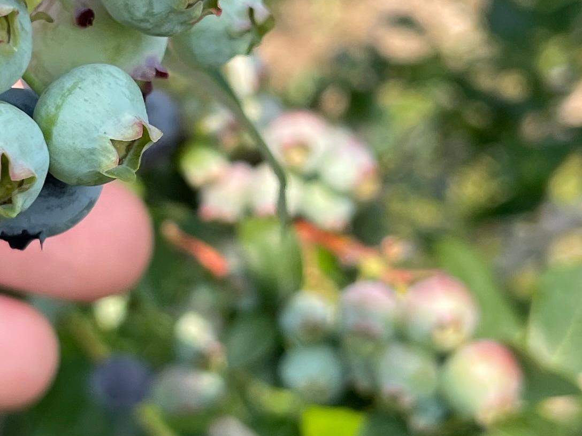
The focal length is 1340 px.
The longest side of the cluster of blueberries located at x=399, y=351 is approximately 0.037 meters.
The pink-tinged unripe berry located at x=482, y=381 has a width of 0.012 meters.
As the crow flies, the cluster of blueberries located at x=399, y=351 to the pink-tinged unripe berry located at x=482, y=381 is 0.013 meters.
